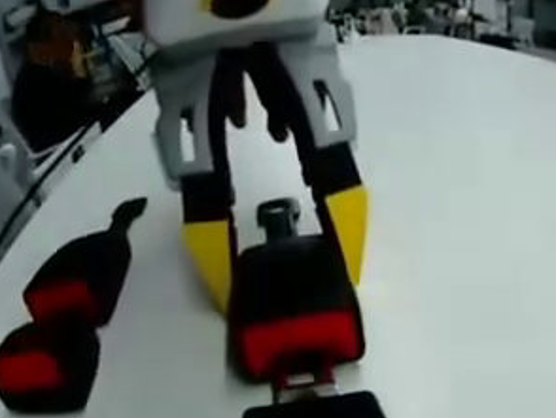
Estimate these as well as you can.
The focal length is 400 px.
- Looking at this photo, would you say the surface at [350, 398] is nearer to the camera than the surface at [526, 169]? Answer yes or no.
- yes
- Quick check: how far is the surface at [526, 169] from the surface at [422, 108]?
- About 19.9cm apart.
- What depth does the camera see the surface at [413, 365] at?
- About 14.8cm.
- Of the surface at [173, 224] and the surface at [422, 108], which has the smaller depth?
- The nearer one is the surface at [173, 224].
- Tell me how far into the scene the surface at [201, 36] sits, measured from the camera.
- 15.6cm from the camera.
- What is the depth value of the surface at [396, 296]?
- About 18.7cm.
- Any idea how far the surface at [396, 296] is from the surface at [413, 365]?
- About 4.4cm, straight-line.
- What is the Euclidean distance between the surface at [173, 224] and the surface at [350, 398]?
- 20.5cm
